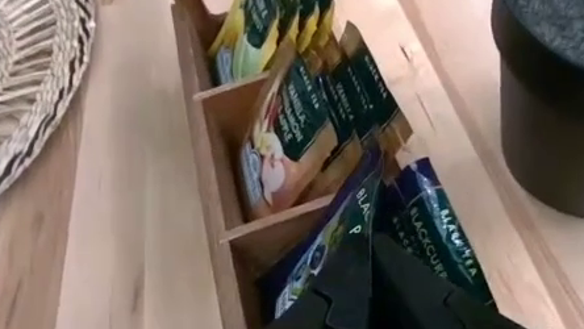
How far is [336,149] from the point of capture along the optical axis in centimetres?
16.3

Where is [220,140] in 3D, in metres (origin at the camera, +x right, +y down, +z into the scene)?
(-0.034, -0.012, 0.210)

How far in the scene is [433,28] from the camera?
10.80 inches

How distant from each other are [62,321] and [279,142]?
0.14 m

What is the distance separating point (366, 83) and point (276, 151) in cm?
4.6

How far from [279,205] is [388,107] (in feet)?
0.19

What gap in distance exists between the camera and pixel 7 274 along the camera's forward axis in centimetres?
23.7

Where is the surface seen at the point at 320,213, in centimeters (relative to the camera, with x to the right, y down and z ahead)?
(1.1, 1.9, 15.9)

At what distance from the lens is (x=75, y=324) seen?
0.21 m

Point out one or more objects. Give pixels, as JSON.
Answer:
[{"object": "dark navy sachet", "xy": [334, 245]}]

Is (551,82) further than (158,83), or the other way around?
(158,83)

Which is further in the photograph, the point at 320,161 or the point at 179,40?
the point at 179,40

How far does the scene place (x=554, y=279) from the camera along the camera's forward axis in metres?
0.17

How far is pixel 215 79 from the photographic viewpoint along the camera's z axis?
9.44 inches

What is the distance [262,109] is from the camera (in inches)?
7.80

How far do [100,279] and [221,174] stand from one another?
9.1 centimetres

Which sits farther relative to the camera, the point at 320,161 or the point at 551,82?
the point at 320,161

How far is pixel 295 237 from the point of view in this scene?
0.545ft
